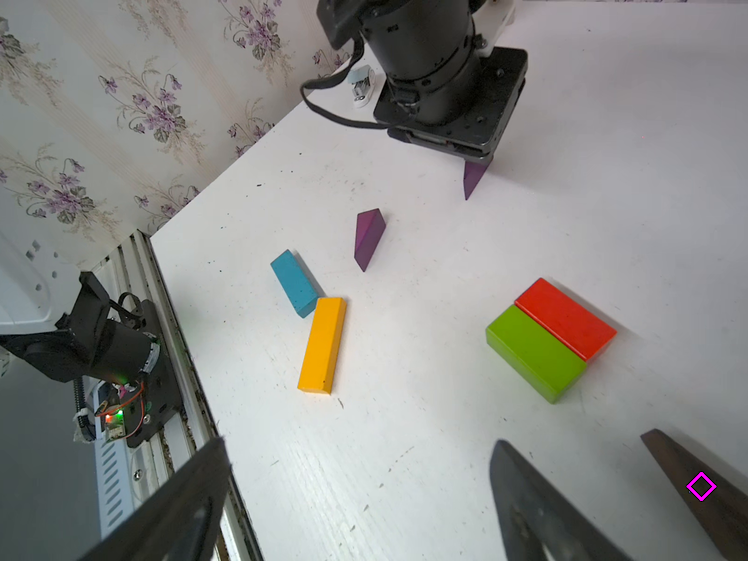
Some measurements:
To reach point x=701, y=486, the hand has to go right.
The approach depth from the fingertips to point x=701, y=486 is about four centimetres.
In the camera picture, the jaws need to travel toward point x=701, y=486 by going down.
